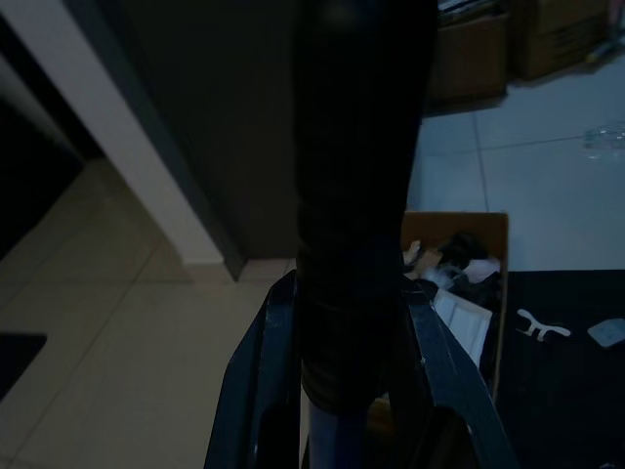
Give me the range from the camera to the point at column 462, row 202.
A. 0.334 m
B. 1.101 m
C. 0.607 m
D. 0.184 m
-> B
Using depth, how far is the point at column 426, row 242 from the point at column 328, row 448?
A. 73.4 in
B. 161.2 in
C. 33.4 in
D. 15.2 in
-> C
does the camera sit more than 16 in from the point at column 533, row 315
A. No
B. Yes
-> B
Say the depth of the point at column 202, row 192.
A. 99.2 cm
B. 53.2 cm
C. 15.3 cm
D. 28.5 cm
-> A
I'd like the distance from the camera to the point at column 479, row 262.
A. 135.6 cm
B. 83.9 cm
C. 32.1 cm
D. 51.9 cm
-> B
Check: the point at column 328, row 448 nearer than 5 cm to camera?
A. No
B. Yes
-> A
